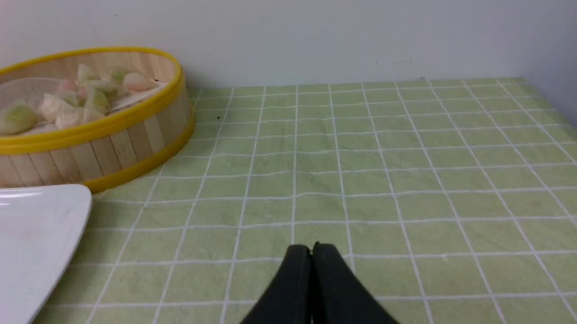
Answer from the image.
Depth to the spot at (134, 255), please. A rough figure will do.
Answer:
It's about 34 cm away.
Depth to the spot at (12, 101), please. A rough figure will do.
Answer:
It's about 51 cm away.
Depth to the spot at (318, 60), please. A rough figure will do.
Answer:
It's about 59 cm away.
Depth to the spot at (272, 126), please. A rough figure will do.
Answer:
It's about 51 cm away.
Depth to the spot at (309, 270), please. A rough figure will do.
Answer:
It's about 10 cm away.
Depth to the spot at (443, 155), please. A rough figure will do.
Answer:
It's about 43 cm away.
